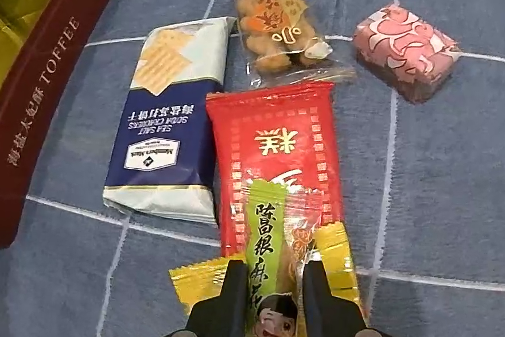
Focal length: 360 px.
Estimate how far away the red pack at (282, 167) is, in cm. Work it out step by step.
Physical span: about 5.0 cm
Endpoints: (219, 174), (338, 161)
Span in pixels = sqrt((338 - 219)^2 + (174 - 161)^2) = 120 px
Depth = focal length * physical span / span in pixels = 360 * 5.0 / 120 = 15.0 cm
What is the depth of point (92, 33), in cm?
24.0
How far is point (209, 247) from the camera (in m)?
0.159
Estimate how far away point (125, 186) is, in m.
0.161
